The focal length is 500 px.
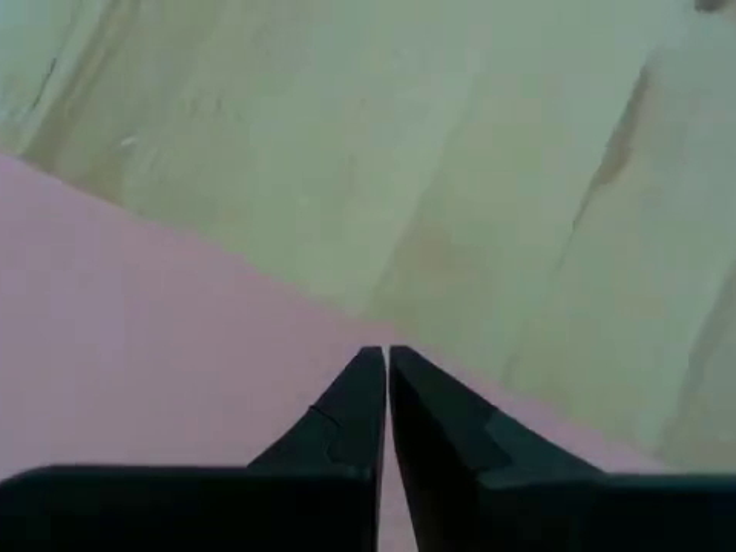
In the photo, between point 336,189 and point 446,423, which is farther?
point 336,189

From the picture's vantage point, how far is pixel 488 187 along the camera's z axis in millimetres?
158

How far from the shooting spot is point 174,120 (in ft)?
0.533

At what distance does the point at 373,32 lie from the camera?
0.540ft

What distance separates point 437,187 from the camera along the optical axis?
15.8cm

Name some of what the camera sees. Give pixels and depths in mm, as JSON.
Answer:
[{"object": "pink sheet", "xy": [213, 353], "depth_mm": 153}]

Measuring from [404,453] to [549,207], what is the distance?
0.104 meters

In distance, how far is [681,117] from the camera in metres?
0.158

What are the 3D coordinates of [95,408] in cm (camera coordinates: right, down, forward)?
(-8.8, 4.3, 15.2)

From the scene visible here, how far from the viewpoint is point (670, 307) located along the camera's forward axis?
152mm

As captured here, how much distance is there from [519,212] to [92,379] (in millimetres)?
145

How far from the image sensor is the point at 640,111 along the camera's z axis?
0.521 feet

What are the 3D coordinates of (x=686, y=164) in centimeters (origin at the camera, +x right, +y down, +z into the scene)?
(9.5, -3.3, 15.6)

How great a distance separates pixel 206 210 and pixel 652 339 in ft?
0.463

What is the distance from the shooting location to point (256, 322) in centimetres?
15.4

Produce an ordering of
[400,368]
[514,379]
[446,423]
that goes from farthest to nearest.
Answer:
1. [514,379]
2. [400,368]
3. [446,423]

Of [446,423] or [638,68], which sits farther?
[638,68]
